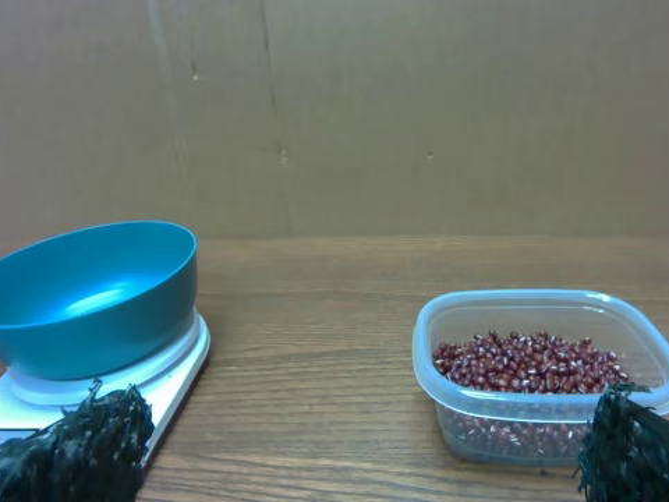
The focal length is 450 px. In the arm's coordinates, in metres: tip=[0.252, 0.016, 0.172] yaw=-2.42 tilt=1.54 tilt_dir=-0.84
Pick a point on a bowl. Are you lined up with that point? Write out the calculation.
Bowl: at (94, 332)
Spot straight below the gripper: below the image
Gap right in the image ≈ -0.192 m
Gap up in the image ≈ 0.172 m
Image right, in the arm's axes = (cos(yaw), sin(yaw)) = (cos(-2.42), sin(-2.42)) = (-0.751, -0.661)
Image up, in the arm's axes = (-sin(yaw), cos(yaw)) = (0.661, -0.751)
Move = gap right * image right + gap up * image up = -0.192 * (-0.751, -0.661) + 0.172 * (0.661, -0.751) = (0.258, -0.002) m
Goal = tip + move = (0.252, 0.016) + (0.258, -0.002) = (0.510, 0.014) m
Distance to move = sqrt(0.258^2 + (-0.002)^2) = 0.258 m
Lined up (within 0.02 m)? 0.258 >= 0.02, so no
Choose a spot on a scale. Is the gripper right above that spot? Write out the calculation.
Scale: at (20, 405)
Spot straight below the gripper: below the image
Gap right in the image ≈ -0.268 m
Gap up in the image ≈ 0.172 m
Image right, in the arm's axes = (cos(yaw), sin(yaw)) = (cos(-2.42), sin(-2.42)) = (-0.751, -0.661)
Image up, in the arm's axes = (-sin(yaw), cos(yaw)) = (0.661, -0.751)
Move = gap right * image right + gap up * image up = -0.268 * (-0.751, -0.661) + 0.172 * (0.661, -0.751) = (0.315, 0.048) m
Goal = tip + move = (0.252, 0.016) + (0.315, 0.048) = (0.567, 0.064) m
Distance to move = sqrt(0.315^2 + 0.048^2) = 0.319 m
Lined up (within 0.02 m)? 0.319 >= 0.02, so no
